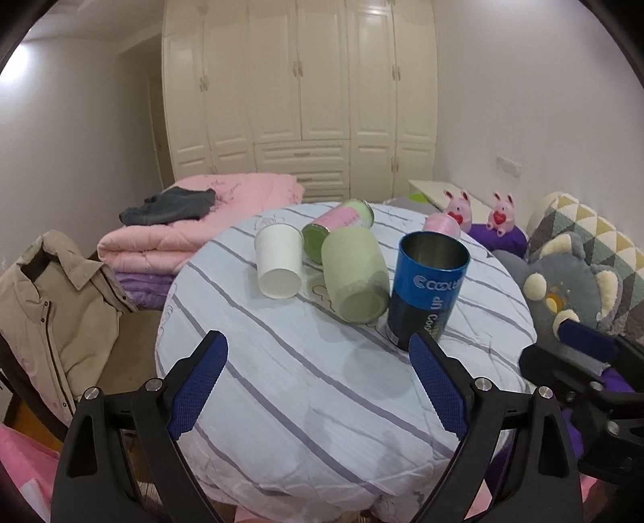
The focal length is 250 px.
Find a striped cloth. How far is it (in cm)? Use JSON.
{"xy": [318, 422], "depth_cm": 16.9}
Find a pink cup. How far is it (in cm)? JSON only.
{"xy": [439, 222], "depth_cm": 35.3}
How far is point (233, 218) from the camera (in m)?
0.94
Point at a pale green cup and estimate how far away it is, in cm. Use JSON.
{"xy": [356, 276], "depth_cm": 24.2}
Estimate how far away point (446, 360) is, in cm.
8.0
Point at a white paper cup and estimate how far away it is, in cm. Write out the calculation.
Location: (278, 242)
Endpoints: (256, 261), (302, 261)
Size in the image = 302 - 256 = 46 px
Real size: about 5.6 cm
Depth = focal length * real size / size in the image = 250 * 5.6 / 46 = 30.4 cm
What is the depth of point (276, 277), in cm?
28.3
